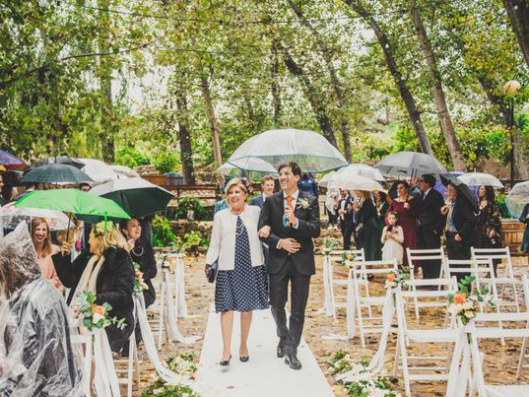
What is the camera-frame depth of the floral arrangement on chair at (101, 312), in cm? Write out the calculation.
Edges: (76, 296), (124, 329)
Real size across the view ≈ 40.5 cm
Size in pixels = √((124 − 76)² + (329 − 296)²) = 58 px
Focal length ≈ 570 px
Depth = focal length × real size / size in pixels = 570 × 40.5 / 58 = 398.0 cm
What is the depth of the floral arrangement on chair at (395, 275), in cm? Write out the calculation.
Edges: (385, 277), (409, 277)
Real size across the view ≈ 23.9 cm
Size in pixels = 409 − 385 = 24 px
Depth = focal length × real size / size in pixels = 570 × 23.9 / 24 = 567.6 cm
